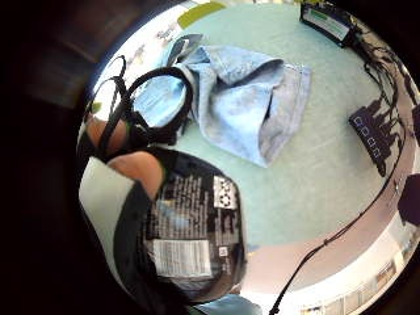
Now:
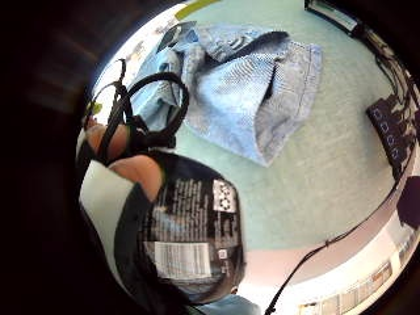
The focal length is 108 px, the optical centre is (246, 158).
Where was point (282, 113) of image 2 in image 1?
[278, 128]
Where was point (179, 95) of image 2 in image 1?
[196, 111]
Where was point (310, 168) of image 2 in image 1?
[301, 169]
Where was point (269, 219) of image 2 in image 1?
[270, 214]
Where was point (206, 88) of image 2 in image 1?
[220, 108]
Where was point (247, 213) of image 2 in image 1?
[249, 208]
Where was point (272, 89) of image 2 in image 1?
[270, 112]
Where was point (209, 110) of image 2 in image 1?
[222, 125]
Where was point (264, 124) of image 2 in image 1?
[264, 136]
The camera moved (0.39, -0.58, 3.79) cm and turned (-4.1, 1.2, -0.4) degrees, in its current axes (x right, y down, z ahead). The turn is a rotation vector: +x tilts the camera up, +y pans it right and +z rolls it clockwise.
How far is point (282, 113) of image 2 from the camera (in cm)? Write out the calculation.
In image 1: (278, 128)
Lens distortion: too large to triangulate
Estimated depth ≈ 8.9 cm
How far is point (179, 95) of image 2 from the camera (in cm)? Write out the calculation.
In image 1: (196, 111)
Lens distortion: too large to triangulate
Estimated depth ≈ 10.4 cm
